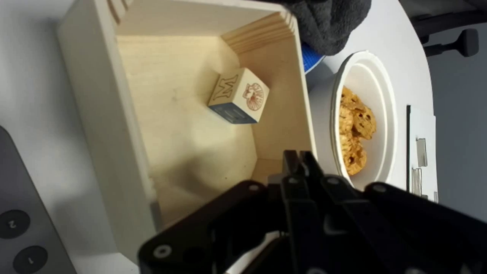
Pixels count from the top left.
Locate a wooden box with one point. -> <129, 125>
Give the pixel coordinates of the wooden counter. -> Not found
I'd like to know the width of the letter block. In cm, please. Number only. -> 4.1
